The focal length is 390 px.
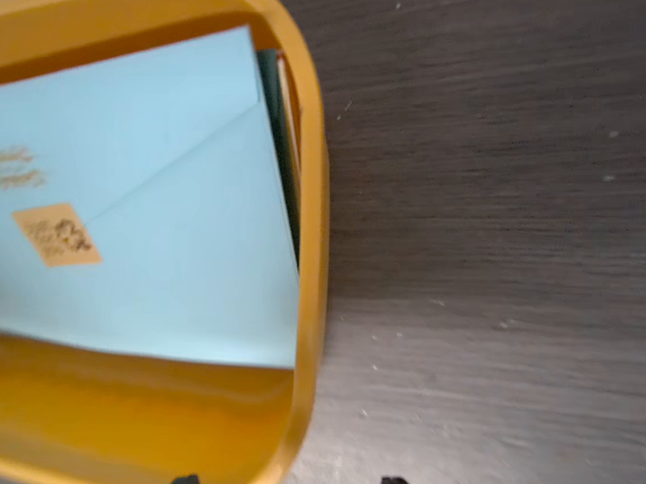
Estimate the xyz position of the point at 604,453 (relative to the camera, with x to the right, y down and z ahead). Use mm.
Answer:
(105, 74, 145)

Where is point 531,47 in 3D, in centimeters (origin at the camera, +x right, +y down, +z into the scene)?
(7.6, -6.6, 15.4)

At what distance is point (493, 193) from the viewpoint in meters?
0.16

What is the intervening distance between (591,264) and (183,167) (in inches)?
5.90

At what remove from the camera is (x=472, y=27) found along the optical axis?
159 millimetres

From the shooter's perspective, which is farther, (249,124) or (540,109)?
(540,109)

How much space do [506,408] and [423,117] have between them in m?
0.11

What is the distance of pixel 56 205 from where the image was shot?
149 millimetres

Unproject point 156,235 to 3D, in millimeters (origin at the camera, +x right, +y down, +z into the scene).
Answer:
(-64, -2, 144)

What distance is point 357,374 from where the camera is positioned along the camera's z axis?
0.559ft

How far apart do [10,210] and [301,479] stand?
0.17 metres

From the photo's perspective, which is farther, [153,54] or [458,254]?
[458,254]

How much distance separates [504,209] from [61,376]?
232 millimetres

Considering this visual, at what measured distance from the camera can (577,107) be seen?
5.88 inches

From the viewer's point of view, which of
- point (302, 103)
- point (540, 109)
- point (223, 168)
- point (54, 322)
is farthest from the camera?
point (54, 322)

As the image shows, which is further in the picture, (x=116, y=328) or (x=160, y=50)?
(x=116, y=328)

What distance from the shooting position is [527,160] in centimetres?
15.3

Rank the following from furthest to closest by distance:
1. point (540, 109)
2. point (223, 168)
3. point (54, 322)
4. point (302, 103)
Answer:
point (54, 322) > point (540, 109) > point (223, 168) > point (302, 103)

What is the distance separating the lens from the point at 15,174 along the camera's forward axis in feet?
0.48

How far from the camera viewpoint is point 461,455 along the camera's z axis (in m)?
0.16

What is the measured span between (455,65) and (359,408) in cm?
13.9

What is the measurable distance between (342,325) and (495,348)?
0.06 m

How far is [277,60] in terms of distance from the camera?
0.365 feet
